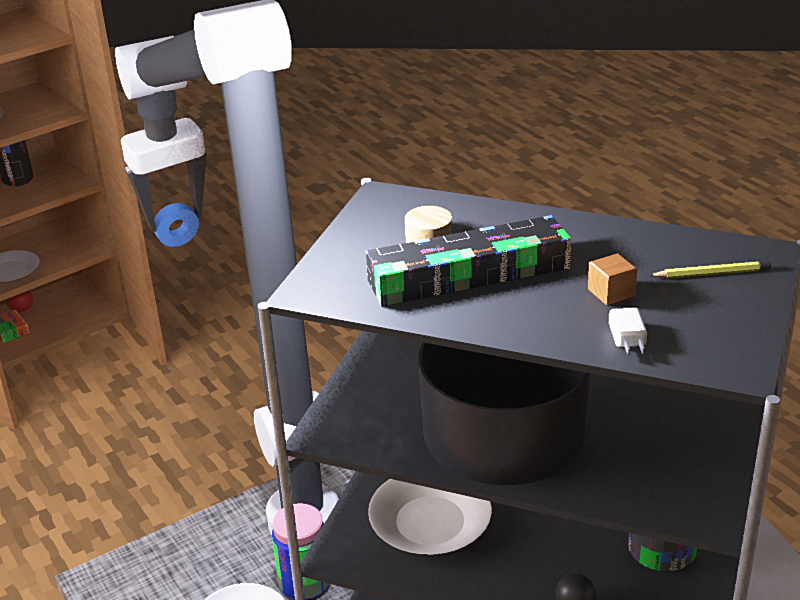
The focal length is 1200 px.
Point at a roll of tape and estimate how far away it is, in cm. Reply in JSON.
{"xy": [183, 231], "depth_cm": 193.2}
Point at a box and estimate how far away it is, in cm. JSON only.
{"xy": [467, 260], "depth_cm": 112.2}
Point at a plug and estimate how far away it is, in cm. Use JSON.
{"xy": [628, 328], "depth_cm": 104.8}
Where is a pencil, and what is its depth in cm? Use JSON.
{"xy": [713, 270], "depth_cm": 113.9}
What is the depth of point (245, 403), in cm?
287.2
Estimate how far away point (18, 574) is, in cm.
243.8
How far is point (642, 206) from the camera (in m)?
3.581
